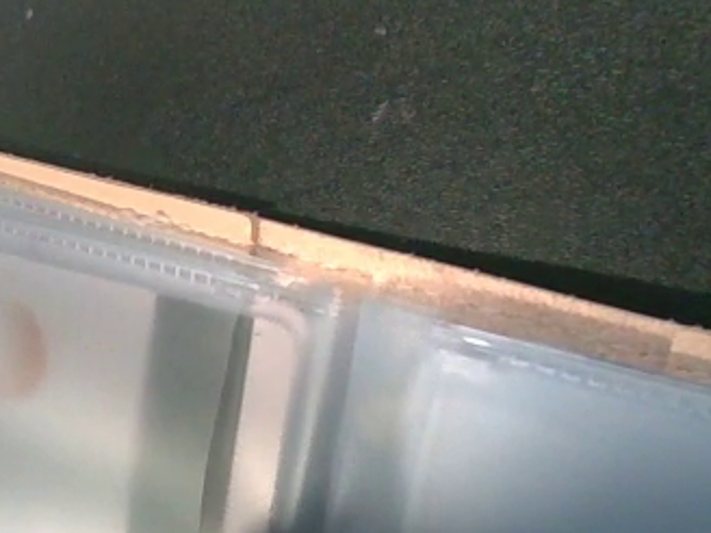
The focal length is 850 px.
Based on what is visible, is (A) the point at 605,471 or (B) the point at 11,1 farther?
(B) the point at 11,1

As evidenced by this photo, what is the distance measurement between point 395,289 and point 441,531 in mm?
24

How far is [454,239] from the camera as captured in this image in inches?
3.42

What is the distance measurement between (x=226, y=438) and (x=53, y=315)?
0.029 metres

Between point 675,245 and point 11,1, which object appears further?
point 11,1

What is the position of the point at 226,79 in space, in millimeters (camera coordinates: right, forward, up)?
(-15, 98, 21)

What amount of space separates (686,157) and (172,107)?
0.183 feet

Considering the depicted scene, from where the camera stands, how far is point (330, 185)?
0.303 ft

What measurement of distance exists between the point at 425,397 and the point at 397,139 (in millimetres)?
26

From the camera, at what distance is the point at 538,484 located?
0.080 metres

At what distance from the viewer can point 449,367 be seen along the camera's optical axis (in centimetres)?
8.3

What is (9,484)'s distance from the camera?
0.106 m

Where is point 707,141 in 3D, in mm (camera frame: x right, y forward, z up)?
(29, 77, 10)

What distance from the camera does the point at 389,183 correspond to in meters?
0.090

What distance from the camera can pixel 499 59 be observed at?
0.085m

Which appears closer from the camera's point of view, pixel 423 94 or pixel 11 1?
pixel 423 94

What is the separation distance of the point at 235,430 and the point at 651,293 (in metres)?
0.043

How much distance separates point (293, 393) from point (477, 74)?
36 mm

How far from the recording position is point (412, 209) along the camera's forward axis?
89 millimetres

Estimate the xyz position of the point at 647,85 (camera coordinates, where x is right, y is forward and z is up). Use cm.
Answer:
(2.5, 7.9, 1.6)

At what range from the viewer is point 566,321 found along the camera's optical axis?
0.081 m
